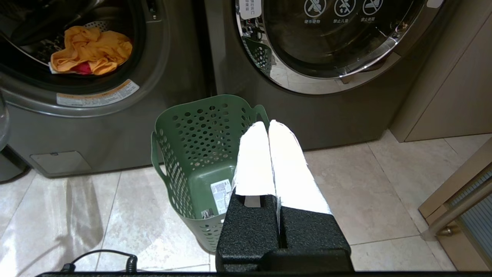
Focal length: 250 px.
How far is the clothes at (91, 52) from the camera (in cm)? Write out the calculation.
Real size ≈ 15.5 cm
Edge pixels: (90, 74), (93, 27)
Size in pixels = sqrt((93 - 90)^2 + (74 - 27)^2) = 47 px
Distance from the camera = focal length * real size / size in pixels = 250 * 15.5 / 47 = 82.4 cm
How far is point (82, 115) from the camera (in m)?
0.749
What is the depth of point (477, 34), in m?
0.680
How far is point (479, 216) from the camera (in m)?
0.629
